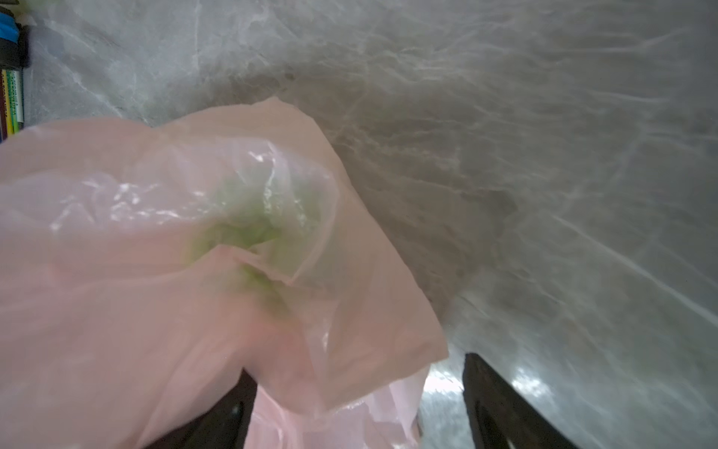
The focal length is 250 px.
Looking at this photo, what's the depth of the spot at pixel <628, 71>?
100 mm.
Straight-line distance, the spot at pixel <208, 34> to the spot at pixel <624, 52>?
229 mm.
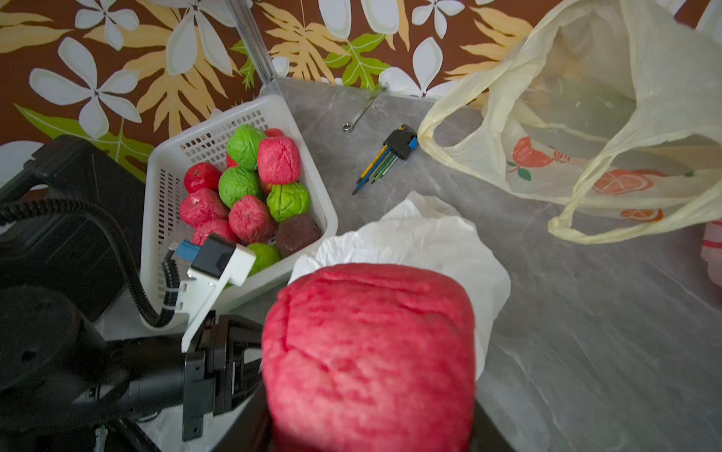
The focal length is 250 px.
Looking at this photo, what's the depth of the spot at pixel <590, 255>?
353 mm.
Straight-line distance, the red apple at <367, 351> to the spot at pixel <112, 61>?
688 mm.
